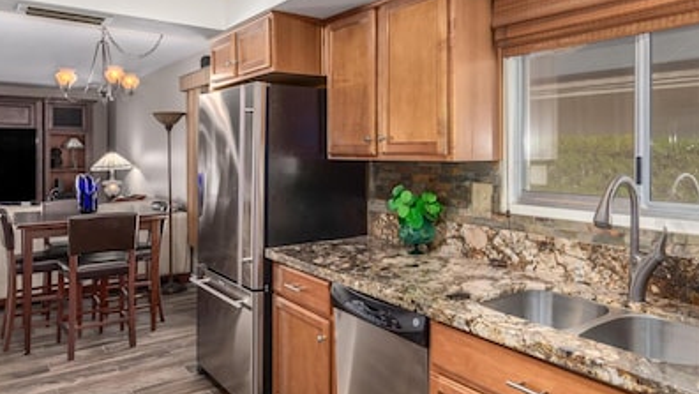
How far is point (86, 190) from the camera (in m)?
4.324
